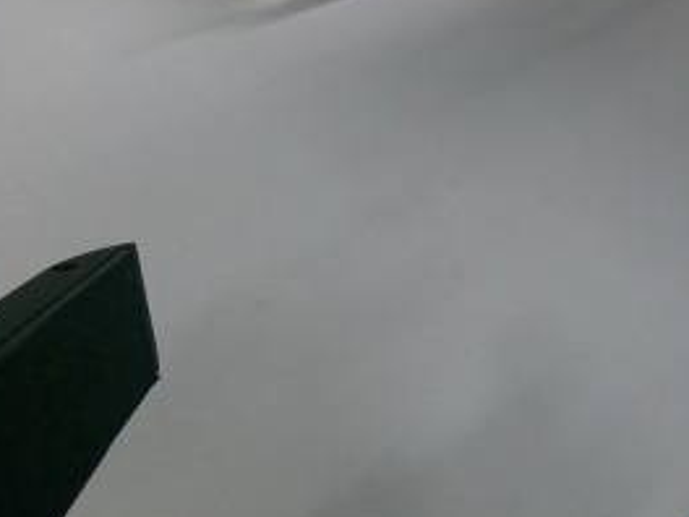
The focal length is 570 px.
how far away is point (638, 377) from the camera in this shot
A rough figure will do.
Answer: ~16 centimeters
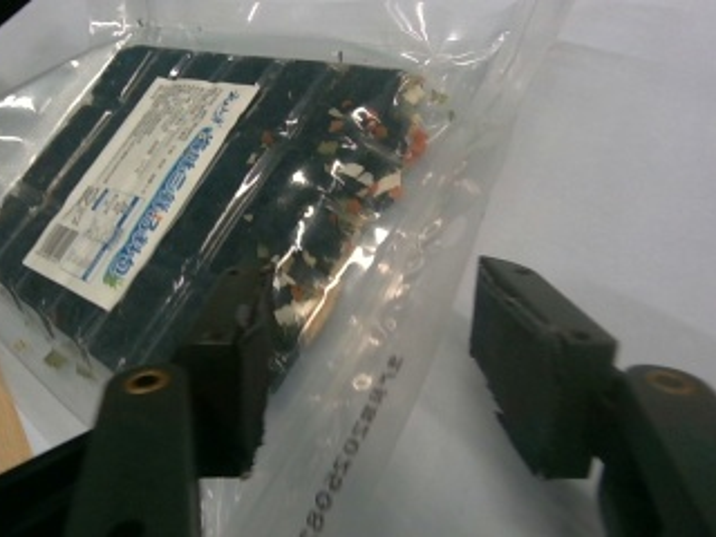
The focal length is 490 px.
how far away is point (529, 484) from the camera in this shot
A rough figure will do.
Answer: ~11 centimeters
